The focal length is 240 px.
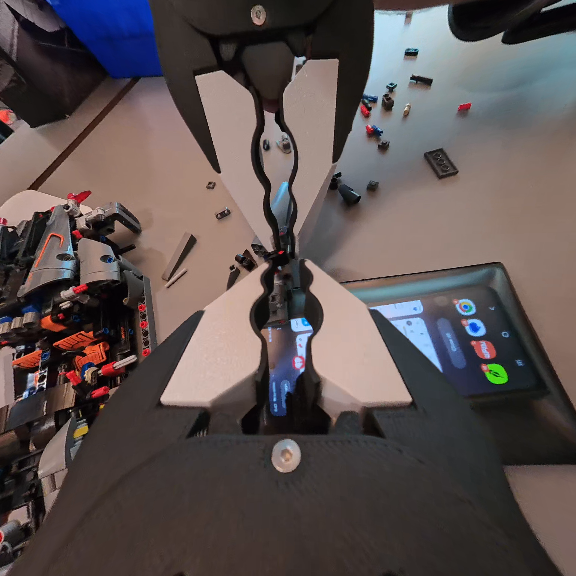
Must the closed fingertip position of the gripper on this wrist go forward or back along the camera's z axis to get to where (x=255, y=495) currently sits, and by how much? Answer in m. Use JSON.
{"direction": "back", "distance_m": 0.108}

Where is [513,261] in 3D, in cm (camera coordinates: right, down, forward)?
(16.0, -1.9, 17.2)

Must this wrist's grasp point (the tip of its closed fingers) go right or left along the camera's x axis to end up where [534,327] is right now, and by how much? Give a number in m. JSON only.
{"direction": "right", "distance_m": 0.156}

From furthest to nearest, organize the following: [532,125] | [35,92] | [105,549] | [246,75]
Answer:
[35,92], [532,125], [246,75], [105,549]

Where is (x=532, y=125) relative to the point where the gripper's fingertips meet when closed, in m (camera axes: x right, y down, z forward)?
(0.217, -0.129, 0.064)

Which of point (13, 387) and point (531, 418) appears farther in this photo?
point (13, 387)

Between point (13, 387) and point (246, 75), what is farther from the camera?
point (13, 387)

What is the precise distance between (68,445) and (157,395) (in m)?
0.122

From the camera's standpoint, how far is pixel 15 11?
31.6 centimetres

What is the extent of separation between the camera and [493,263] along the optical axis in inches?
6.52

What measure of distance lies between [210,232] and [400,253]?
0.567ft

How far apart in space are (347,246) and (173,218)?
0.182 m

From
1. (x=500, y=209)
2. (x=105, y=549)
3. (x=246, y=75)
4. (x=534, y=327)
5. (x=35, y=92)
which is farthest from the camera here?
(x=35, y=92)

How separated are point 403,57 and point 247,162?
0.312 metres

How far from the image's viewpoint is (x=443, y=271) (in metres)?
0.169

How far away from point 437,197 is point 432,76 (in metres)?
0.173

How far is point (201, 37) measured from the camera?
101 millimetres

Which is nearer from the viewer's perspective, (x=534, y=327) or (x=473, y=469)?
(x=473, y=469)

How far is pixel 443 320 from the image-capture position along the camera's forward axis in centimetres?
15.1

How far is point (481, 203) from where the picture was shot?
19.4 centimetres

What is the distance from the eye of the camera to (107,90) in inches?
15.98

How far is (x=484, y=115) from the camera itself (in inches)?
9.09

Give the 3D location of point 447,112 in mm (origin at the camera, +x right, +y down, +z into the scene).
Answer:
(159, -175, 241)

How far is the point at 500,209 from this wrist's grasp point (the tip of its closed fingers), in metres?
0.176

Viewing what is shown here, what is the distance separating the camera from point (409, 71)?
0.912 ft

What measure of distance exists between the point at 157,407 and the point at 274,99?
16.1cm

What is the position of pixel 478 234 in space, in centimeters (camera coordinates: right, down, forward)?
(14.5, -4.1, 18.4)
